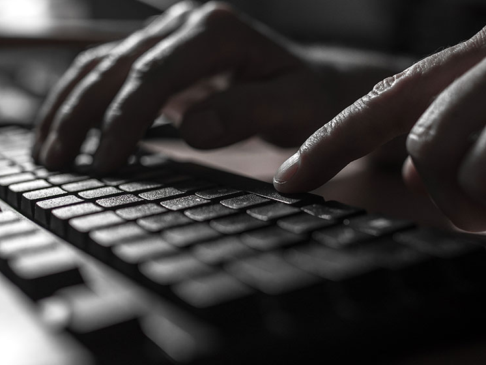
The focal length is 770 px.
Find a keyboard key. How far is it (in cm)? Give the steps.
Location: (270, 274)
Opposite edges: (224, 266), (318, 281)
Size in the image = sqrt((318 - 224)^2 + (281 - 266)^2) = 95 px
Actual size: about 1.7 cm
Distance = focal length * actual size / size in the image = 770 * 1.7 / 95 = 13.8 cm
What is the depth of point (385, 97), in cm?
20.5
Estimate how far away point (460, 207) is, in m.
0.183
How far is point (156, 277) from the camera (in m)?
0.138
